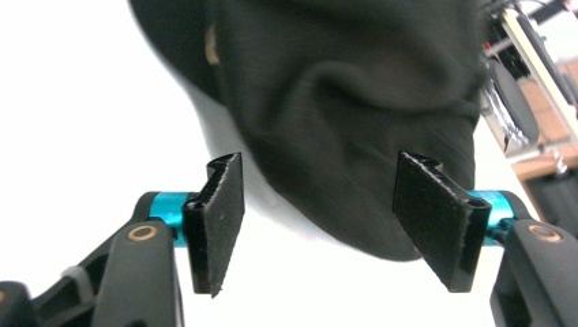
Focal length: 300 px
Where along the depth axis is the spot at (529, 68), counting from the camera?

117.2 centimetres

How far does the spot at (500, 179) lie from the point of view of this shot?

37.5 centimetres

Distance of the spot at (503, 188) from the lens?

36.6 centimetres

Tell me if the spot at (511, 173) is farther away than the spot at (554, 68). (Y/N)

N

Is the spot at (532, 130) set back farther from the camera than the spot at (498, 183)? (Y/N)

Y

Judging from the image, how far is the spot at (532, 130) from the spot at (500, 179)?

81.2 centimetres

